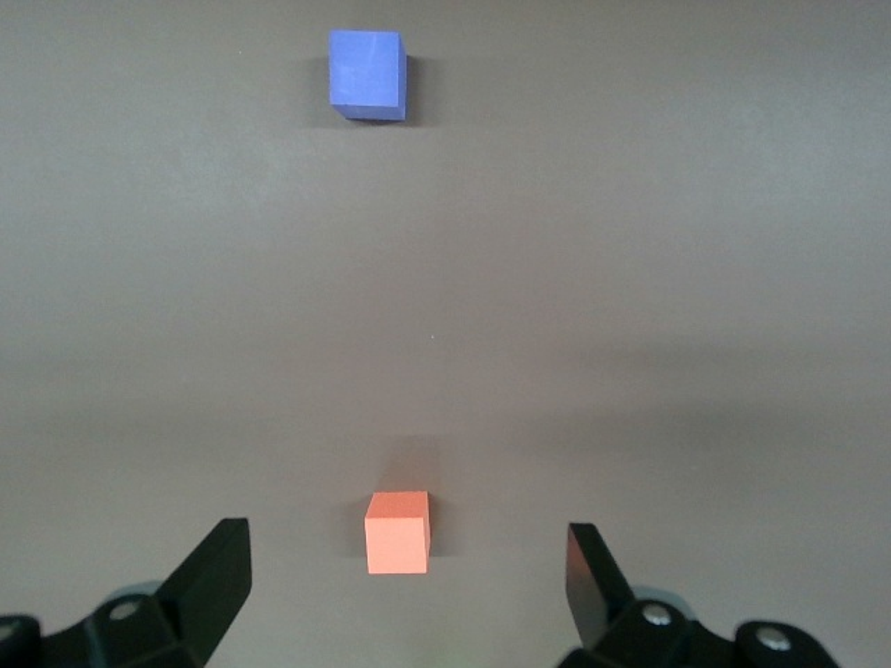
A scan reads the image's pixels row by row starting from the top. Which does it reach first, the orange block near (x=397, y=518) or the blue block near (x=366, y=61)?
the blue block
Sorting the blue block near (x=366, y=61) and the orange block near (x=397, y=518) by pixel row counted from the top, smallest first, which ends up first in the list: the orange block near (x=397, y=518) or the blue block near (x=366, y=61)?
the blue block
